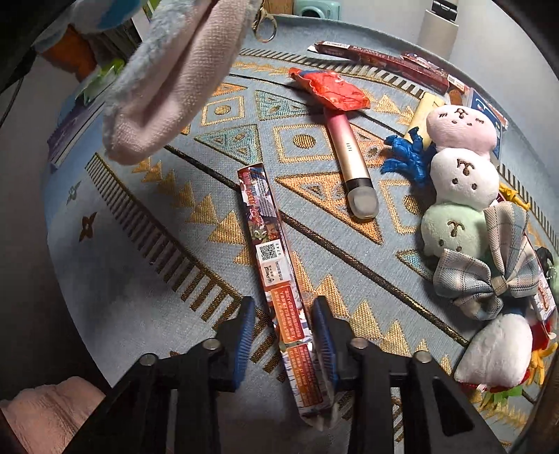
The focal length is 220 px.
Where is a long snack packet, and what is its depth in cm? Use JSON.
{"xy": [275, 279], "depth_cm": 12.2}
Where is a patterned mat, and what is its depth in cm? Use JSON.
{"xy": [139, 279], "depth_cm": 14.5}
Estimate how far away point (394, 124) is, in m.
0.153
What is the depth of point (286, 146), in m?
0.161
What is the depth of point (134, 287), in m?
0.144
